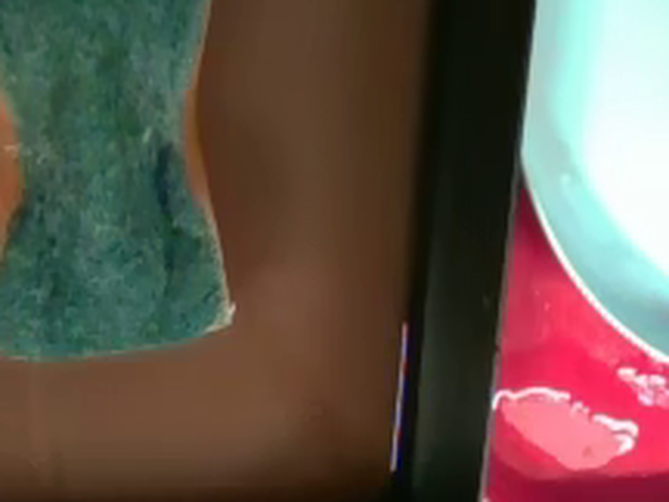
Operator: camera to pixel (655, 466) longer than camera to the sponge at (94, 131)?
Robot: Yes.
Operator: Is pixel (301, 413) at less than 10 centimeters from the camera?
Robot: No.
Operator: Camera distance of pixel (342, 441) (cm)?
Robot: 26.0
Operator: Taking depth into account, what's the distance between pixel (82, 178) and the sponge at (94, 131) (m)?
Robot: 0.009
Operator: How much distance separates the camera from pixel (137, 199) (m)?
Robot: 0.199
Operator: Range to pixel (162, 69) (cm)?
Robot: 19.7
